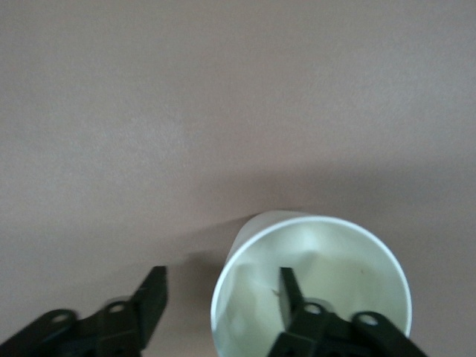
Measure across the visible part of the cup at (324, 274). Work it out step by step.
Physical size: about 7.1 cm
Endpoints: (214, 291), (399, 264)
Size in pixels = sqrt((399 - 214)^2 + (291 - 264)^2) = 187 px
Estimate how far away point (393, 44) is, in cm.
18.8
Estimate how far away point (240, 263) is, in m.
0.189
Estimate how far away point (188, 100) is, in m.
0.185
